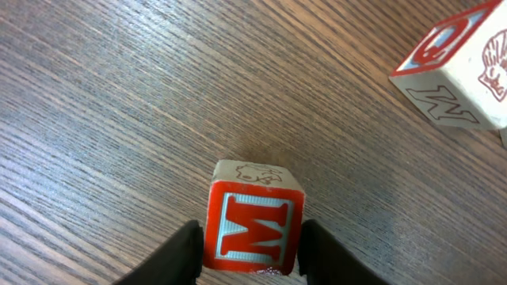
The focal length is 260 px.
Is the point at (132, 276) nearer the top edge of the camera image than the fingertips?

No.

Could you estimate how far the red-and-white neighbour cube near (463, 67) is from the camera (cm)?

7.9 centimeters.

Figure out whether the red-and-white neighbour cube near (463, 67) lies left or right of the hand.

Right.

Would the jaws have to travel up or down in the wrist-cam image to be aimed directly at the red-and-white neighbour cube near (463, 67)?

Up.

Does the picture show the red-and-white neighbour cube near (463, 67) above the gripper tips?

Yes.

